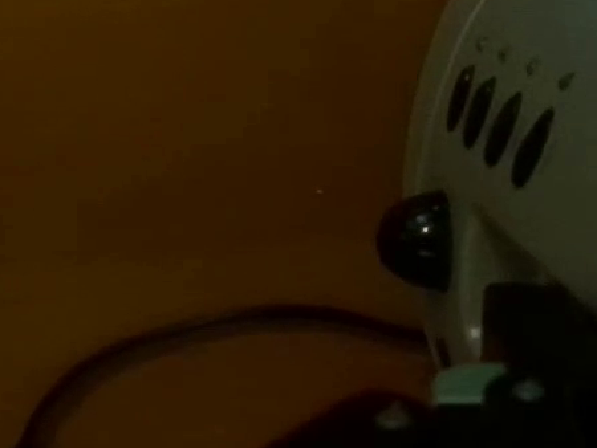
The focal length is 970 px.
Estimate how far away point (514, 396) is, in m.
0.126
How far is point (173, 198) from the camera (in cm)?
29.4
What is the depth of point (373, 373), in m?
0.328
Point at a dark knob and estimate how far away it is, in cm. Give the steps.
Pixel: (414, 233)
Opposite edges: (414, 196), (414, 284)
Apparent span = 284 − 196 = 88 px
True span ≈ 2.1 cm
Depth = focal length × true span ÷ apparent span = 970 × 2.1 ÷ 88 = 23.1 cm
